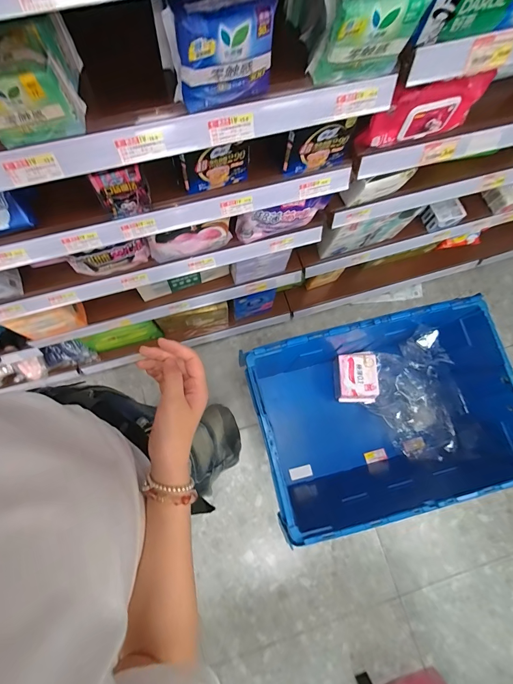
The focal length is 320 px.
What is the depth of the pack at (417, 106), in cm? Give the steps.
Edge pixels: (356, 148), (495, 70)
Real size ≈ 27.4 cm
Apparent size = sqrt((495 - 356)^2 + (148 - 70)^2) = 159 px
Distance = focal length * real size / apparent size = 320 * 27.4 / 159 = 55.1 cm
